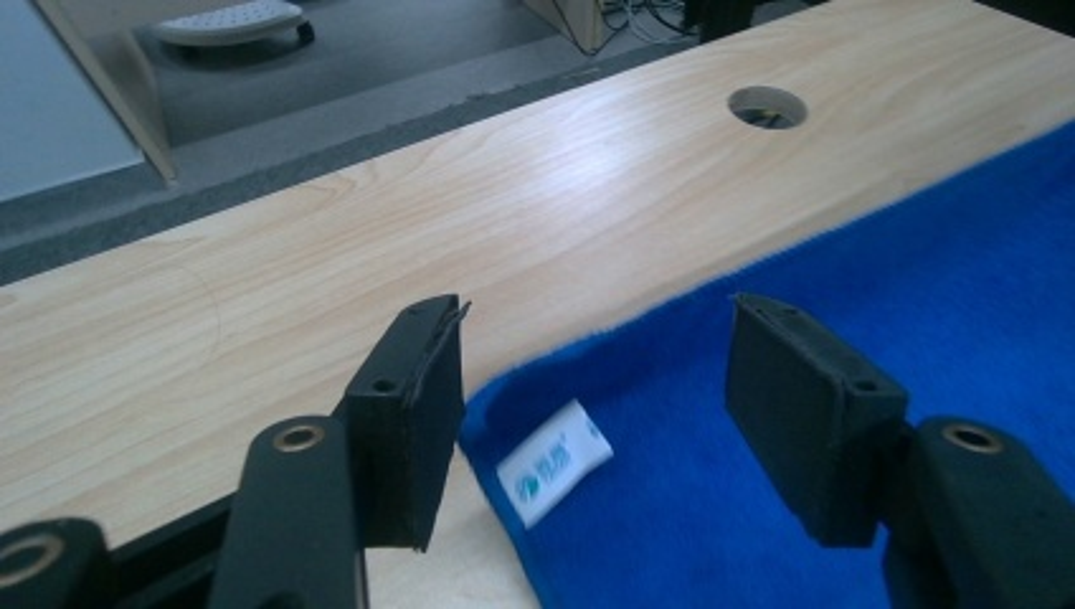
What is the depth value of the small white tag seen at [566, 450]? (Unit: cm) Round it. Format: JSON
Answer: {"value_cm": 19}
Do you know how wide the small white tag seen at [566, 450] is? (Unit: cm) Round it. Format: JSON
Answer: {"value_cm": 2}
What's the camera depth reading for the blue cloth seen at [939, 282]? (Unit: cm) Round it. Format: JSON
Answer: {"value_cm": 25}
